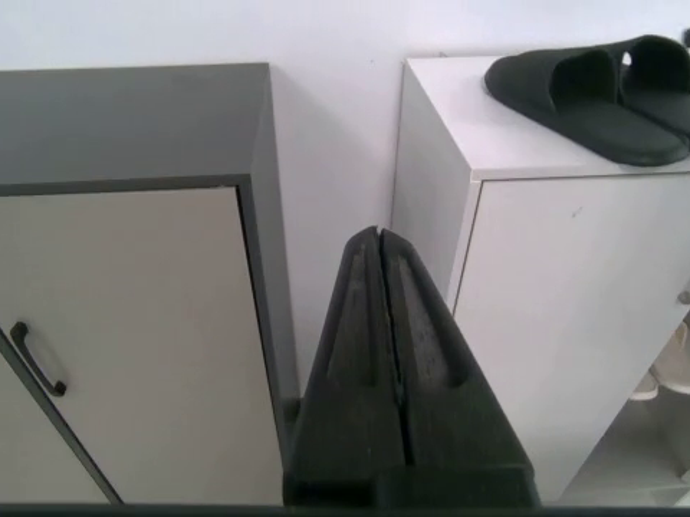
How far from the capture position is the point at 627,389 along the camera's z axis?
0.583m

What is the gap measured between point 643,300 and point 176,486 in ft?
2.057

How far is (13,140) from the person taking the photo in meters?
0.404

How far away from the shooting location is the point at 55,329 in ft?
1.449

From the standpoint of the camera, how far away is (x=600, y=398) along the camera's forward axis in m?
0.592

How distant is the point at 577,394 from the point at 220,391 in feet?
1.379

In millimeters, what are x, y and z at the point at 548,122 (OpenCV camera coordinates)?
(175, -117, 417)

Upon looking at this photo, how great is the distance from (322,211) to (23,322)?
40.8 cm

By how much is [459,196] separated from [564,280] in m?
0.139

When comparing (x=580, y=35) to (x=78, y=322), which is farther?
(x=580, y=35)

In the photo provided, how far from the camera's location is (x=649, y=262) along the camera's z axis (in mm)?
438

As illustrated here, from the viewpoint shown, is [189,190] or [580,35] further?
[580,35]

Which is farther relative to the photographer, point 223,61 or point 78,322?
point 223,61

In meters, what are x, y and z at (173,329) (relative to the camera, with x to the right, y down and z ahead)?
(-0.162, 0.067, 0.447)

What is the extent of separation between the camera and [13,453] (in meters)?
0.580

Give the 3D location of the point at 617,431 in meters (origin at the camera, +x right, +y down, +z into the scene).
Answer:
(0.507, 0.323, 0.892)

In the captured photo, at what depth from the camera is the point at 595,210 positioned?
1.284ft

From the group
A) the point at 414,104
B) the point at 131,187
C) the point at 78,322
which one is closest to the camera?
the point at 131,187

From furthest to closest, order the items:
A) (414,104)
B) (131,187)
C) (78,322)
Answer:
(414,104) → (78,322) → (131,187)

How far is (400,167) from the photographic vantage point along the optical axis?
0.638m

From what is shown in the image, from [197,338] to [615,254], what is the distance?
39.1cm

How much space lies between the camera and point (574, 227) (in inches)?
15.83

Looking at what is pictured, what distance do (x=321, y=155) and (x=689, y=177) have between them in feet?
1.380
